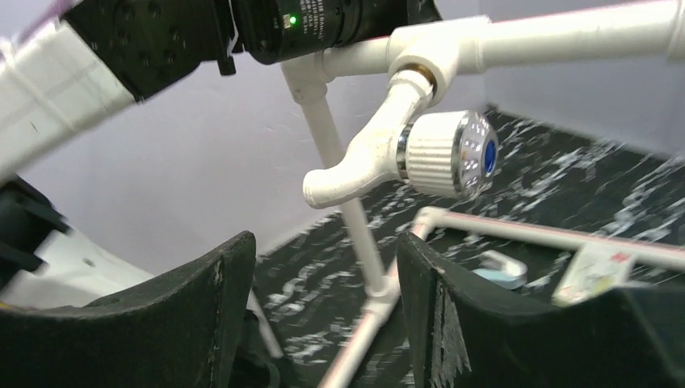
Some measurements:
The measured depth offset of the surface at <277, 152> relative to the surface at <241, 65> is 10.4 centimetres.
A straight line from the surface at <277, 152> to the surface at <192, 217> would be 20.5 centimetres long.
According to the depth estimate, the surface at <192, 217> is 66.8 centimetres from the camera.
